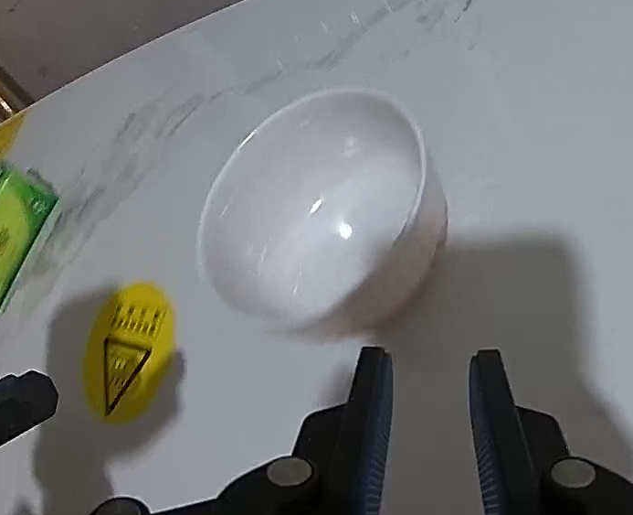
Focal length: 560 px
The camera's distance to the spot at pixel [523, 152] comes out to 255 millimetres.
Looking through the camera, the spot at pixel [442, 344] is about 238 millimetres away.
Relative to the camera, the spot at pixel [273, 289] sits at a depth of 278 millimetres.
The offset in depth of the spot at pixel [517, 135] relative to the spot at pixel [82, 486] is -70 millimetres.
